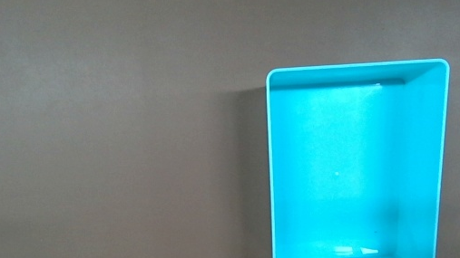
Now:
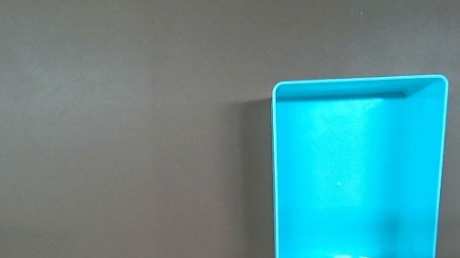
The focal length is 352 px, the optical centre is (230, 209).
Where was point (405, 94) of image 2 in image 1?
[404, 80]
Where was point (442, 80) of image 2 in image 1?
[443, 64]
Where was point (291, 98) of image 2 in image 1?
[286, 86]
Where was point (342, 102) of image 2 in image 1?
[339, 90]
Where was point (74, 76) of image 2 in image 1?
[62, 67]
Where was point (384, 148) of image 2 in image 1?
[383, 137]
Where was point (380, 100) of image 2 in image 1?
[379, 87]
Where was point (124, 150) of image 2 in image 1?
[116, 143]
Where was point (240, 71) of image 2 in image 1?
[234, 59]
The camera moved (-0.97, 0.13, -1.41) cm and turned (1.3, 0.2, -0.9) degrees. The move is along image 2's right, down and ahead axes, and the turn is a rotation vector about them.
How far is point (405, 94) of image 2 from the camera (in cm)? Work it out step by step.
Match in image 1: (404, 80)
Lens distortion: small
Corrected for the turn = (404, 80) rotated by (-1.3, -0.2, 0.9) degrees = (403, 92)
Shift in x = 403 − 405 = -2 px, too small to triangulate
Estimated depth ≈ 57.1 cm
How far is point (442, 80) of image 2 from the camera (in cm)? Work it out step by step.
Match in image 1: (443, 64)
Lens distortion: small
Corrected for the turn = (443, 64) rotated by (-1.3, -0.2, 0.9) degrees = (442, 77)
Shift in y = 77 − 80 = -3 px, too small to triangulate
Estimated depth ≈ 47.9 cm
